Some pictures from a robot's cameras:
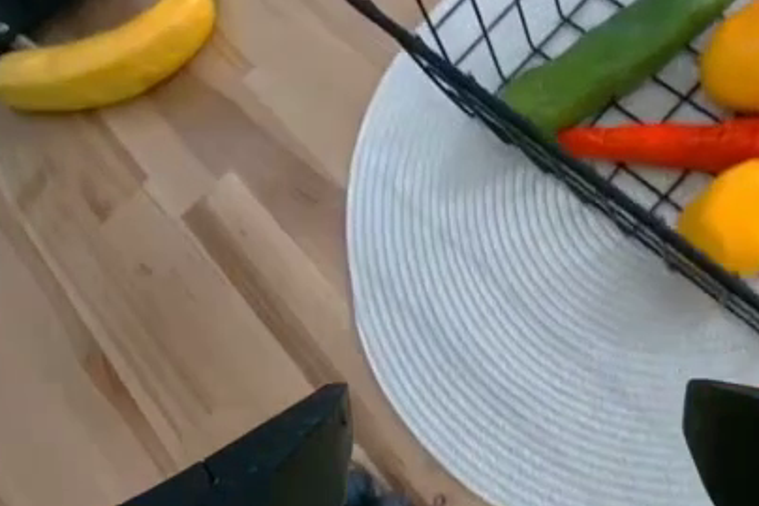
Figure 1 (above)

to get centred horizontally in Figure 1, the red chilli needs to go left.
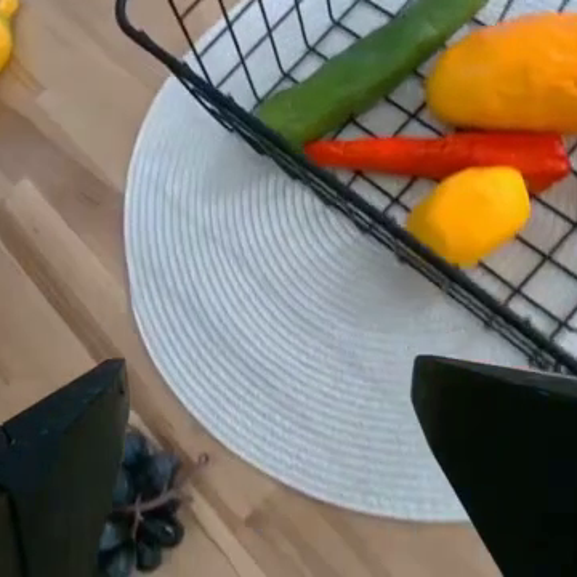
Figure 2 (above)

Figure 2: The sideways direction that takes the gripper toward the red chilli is right.
